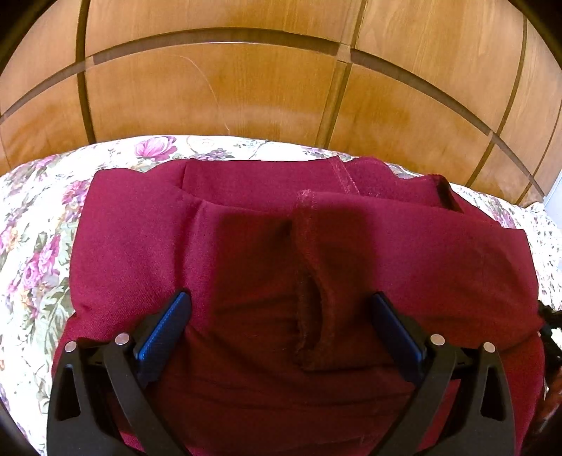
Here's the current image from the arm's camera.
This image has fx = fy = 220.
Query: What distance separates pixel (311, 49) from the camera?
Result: around 7.6 inches
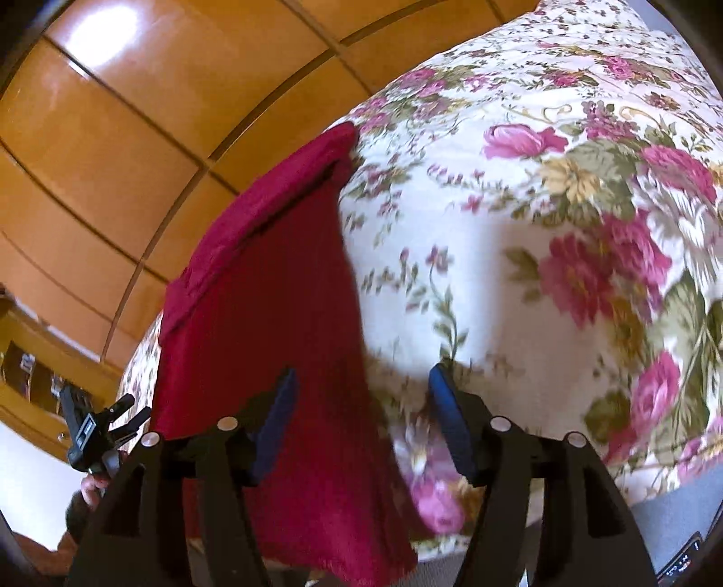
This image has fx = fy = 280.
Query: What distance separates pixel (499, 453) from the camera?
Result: around 2.5 inches
